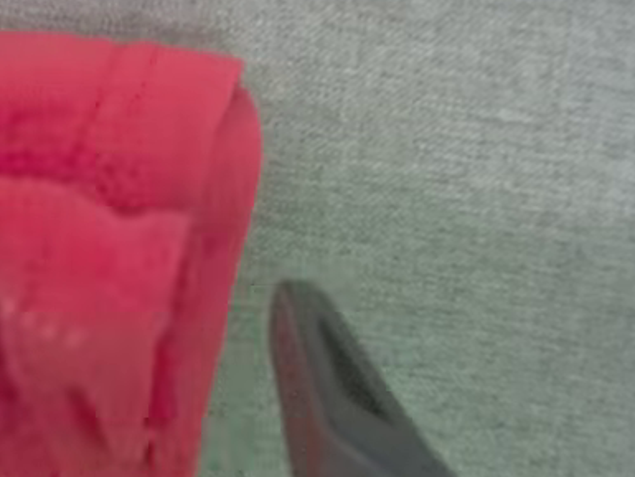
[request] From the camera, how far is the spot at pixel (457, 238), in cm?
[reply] 14.3 cm
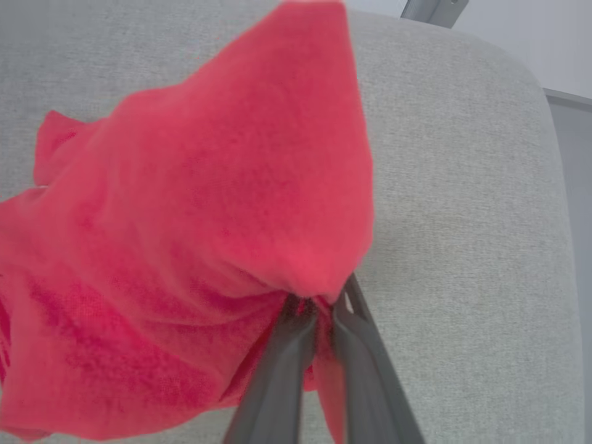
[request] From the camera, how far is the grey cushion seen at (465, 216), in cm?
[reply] 24.0 cm
